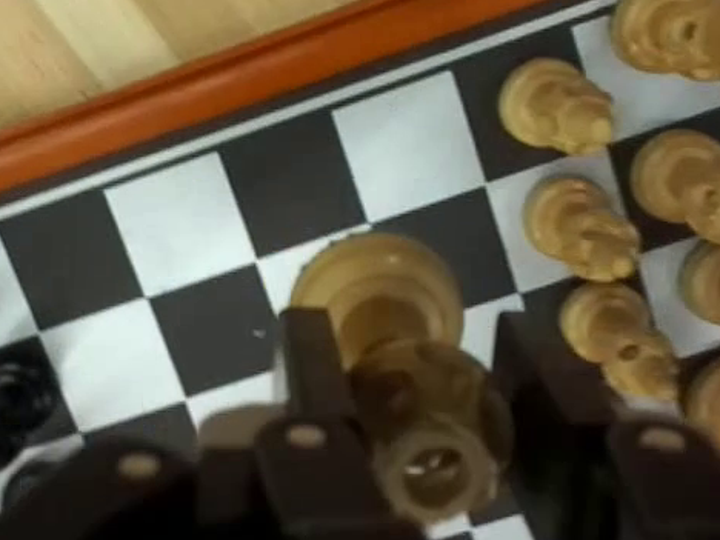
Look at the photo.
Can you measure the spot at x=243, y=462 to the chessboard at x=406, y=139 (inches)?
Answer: The distance is about 10 inches.
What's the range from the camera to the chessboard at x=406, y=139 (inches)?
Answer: The chessboard at x=406, y=139 sits about 15 inches away.
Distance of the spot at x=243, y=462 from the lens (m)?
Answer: Looks like 0.13 metres.
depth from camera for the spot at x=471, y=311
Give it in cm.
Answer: Somewhere near 39 centimetres.
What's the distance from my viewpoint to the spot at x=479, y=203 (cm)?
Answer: Depth: 38 centimetres.
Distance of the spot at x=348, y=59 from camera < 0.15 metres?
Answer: No.
